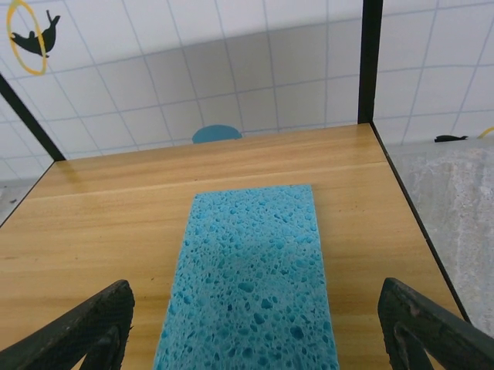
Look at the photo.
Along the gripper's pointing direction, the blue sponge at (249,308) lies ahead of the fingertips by 26mm.
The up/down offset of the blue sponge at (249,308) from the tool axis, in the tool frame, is 35mm down.
